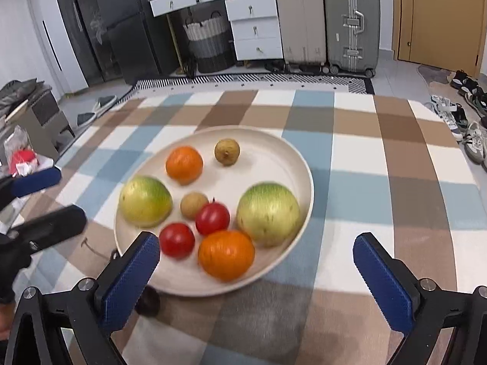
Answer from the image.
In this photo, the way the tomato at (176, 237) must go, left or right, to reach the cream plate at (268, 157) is right.
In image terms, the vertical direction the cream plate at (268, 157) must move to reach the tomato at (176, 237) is down.
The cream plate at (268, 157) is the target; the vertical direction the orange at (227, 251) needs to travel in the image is up.
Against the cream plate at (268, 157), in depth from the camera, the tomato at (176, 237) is closer.
